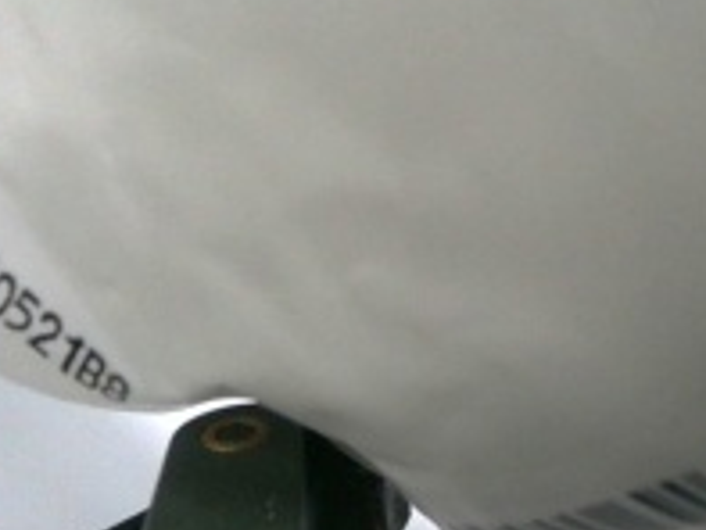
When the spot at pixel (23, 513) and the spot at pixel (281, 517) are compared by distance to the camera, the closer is the spot at pixel (281, 517).
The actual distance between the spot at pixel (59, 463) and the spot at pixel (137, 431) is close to 0.6 inches.
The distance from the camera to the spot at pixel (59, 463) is 5.9 inches.
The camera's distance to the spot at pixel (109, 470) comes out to 5.9 inches.
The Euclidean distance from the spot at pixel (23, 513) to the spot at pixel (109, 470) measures 0.6 inches.
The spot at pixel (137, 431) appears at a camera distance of 6.1 inches.
